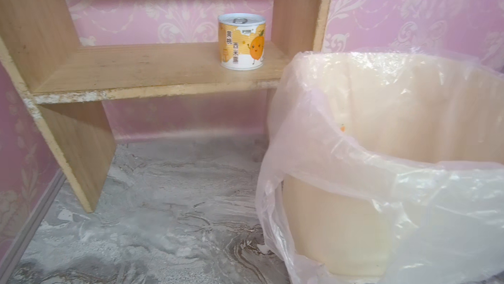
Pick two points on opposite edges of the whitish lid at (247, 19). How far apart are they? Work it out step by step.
Physical size ≈ 7.0 cm
Opposite edges: (218, 18), (265, 20)
Apparent size = sqrt((265 - 218)^2 + (20 - 18)^2) = 47 px
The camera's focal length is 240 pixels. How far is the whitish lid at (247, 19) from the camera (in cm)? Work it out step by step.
Depth = focal length * physical size / apparent size = 240 * 7.0 / 47 = 35.7 cm
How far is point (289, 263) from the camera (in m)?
0.22
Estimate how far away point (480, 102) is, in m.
0.25
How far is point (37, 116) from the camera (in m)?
0.32
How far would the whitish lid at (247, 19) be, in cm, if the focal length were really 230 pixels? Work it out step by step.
Depth = focal length * physical size / apparent size = 230 * 7.0 / 47 = 34.3 cm
